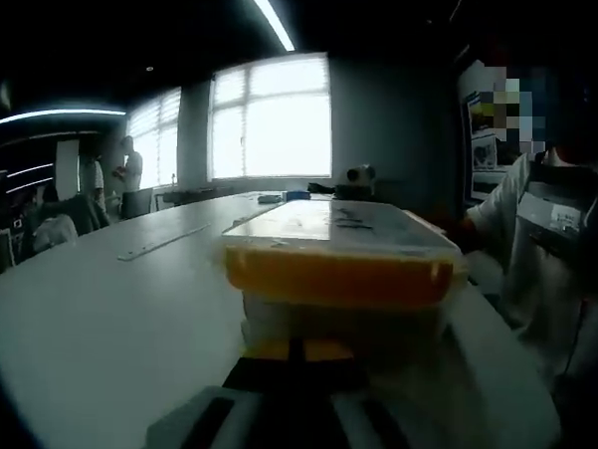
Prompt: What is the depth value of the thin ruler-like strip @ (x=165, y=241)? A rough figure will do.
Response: Maybe 0.43 m.

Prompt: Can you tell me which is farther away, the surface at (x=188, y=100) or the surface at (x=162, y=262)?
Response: The surface at (x=188, y=100), by depth.

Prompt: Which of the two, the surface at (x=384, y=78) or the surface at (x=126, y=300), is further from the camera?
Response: Farther: the surface at (x=384, y=78)

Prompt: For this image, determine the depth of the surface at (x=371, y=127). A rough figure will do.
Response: It's roughly 2.21 m from the lens.

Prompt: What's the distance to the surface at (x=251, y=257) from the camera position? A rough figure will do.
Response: I'd estimate 0.09 m.

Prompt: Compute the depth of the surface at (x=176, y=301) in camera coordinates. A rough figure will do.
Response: Around 0.20 m.

